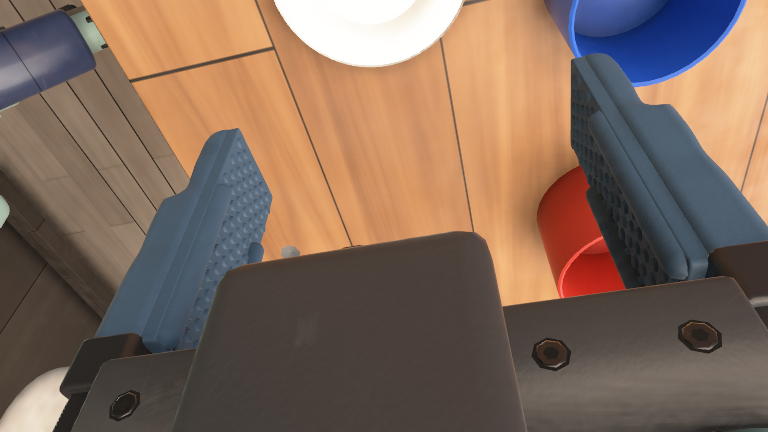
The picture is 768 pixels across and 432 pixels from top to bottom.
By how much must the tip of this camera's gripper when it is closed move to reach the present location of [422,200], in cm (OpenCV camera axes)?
(2.3, 1.2, 24.4)

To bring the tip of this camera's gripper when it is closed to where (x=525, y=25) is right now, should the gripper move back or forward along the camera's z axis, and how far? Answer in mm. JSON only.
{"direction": "forward", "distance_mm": 153}

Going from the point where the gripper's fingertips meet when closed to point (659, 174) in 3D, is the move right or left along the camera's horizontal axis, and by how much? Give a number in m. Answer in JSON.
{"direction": "right", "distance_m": 0.046}

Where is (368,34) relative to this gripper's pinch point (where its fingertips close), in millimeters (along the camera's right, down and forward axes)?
(-16, -81, 148)

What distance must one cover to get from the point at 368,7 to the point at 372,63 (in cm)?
3.1

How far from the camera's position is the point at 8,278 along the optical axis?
136.2 centimetres

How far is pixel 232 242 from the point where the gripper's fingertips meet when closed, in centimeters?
5.9

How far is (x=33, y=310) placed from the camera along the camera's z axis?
1421 mm

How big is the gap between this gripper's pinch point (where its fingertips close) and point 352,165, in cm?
22.4

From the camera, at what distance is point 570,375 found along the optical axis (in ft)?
0.210

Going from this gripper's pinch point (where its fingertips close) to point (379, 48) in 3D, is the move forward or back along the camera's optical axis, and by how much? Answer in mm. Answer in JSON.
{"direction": "forward", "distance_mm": 151}

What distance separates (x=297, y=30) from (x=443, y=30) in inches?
3.30

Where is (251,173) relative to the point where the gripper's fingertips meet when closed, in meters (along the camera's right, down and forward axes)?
(-0.047, 0.011, 0.002)

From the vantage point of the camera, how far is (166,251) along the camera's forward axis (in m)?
0.117

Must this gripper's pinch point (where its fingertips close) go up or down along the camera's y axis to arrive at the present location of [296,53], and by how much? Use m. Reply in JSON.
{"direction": "up", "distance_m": 0.076}

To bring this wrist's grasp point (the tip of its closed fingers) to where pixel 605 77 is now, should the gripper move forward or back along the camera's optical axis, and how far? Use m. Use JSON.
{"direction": "back", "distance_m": 0.029}

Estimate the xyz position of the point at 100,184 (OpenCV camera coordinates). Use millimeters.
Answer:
(-749, -83, 1380)

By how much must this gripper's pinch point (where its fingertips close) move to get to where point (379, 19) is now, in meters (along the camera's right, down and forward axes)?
(-0.009, -0.089, 0.146)

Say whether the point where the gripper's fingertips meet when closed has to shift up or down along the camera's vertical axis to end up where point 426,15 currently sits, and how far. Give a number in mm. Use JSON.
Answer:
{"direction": "up", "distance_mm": 89}

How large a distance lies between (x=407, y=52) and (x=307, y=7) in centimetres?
6.2
